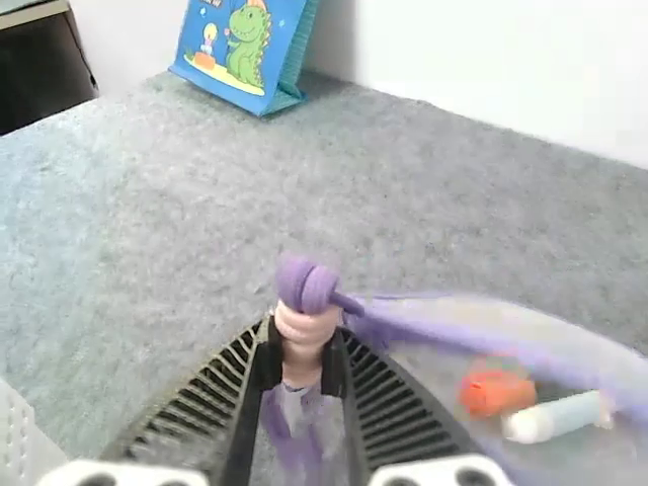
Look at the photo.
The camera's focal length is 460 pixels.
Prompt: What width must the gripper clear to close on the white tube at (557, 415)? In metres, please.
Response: Around 0.017 m.

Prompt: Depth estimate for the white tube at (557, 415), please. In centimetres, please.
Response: Around 23.9 cm.

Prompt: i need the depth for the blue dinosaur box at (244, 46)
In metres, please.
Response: Around 0.556 m.

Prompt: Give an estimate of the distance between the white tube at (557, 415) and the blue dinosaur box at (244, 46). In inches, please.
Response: Around 20.1 in.

